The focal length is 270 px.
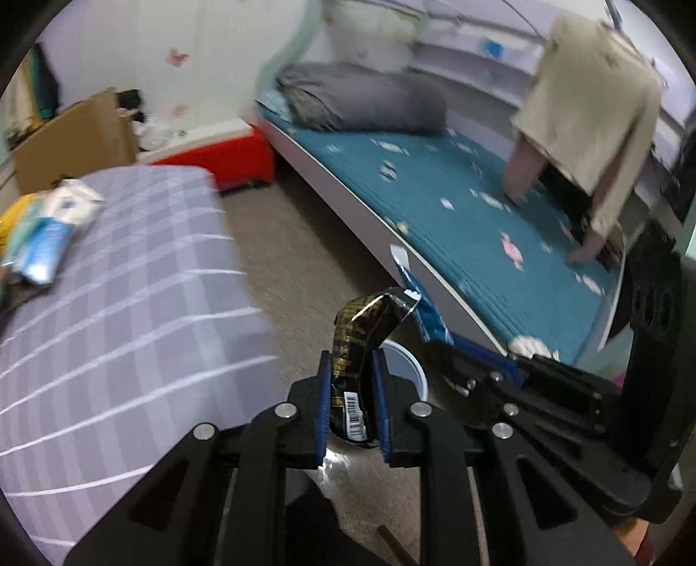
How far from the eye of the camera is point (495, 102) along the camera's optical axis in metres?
1.185

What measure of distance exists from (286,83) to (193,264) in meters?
1.516

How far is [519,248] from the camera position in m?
0.709

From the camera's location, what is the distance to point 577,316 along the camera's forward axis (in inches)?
21.74

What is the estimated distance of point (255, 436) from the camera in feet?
0.214

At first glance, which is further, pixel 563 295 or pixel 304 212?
pixel 304 212

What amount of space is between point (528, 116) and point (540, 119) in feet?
0.143

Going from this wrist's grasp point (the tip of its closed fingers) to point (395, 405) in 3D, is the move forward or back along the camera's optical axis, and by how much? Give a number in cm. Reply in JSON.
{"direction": "back", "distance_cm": 5.0}

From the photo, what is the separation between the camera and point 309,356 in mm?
881

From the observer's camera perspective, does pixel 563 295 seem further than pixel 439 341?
Yes

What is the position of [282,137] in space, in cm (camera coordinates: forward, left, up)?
(114.6, 33.6, 76.5)

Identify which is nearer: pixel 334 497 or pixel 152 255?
pixel 152 255

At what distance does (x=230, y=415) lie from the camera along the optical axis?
0.376ft

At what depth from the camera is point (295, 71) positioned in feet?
3.721

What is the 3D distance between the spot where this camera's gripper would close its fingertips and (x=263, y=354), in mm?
50

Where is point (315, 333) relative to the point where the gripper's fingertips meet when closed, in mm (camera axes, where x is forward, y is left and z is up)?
(811, 125, -116)

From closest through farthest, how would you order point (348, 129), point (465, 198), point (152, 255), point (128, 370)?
point (128, 370), point (152, 255), point (465, 198), point (348, 129)

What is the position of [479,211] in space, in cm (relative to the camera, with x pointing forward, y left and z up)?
(81.5, -44.4, 27.2)

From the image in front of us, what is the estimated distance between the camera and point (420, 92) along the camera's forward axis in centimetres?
111.3

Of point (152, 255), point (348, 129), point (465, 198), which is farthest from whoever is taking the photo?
point (348, 129)

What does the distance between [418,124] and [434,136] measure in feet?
0.590

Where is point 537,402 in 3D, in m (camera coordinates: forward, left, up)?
(0.088, -0.081, -0.048)

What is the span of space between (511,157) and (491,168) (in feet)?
1.391

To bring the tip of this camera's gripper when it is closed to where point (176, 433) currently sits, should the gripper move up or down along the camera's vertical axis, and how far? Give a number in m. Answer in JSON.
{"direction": "down", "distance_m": 0.031}

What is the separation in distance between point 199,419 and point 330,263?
3.543ft

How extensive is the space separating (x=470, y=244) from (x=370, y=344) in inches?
26.02

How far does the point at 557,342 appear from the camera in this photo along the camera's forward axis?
1.573 feet
